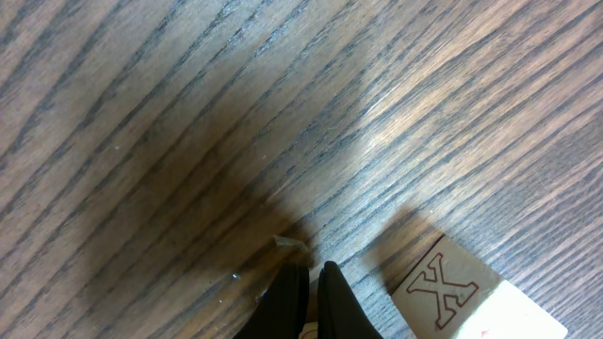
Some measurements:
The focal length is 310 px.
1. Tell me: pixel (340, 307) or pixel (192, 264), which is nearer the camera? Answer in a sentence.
Between pixel (340, 307) and pixel (192, 264), the one more in the foreground is pixel (340, 307).
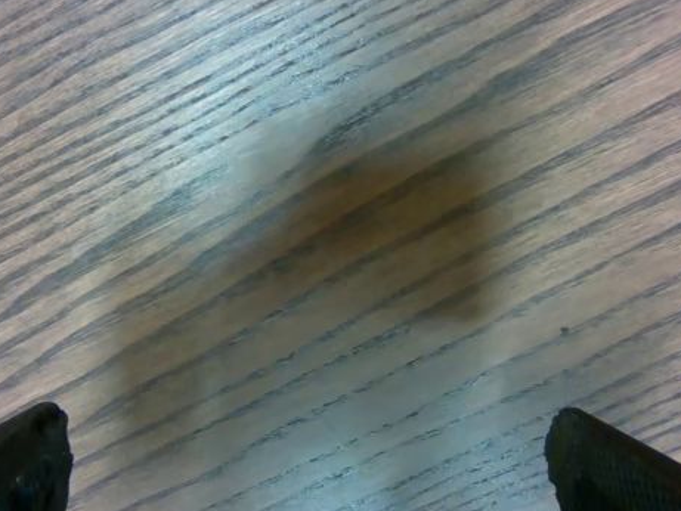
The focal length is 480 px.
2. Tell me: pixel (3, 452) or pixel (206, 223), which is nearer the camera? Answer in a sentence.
Between pixel (3, 452) and pixel (206, 223), the one more in the foreground is pixel (3, 452).
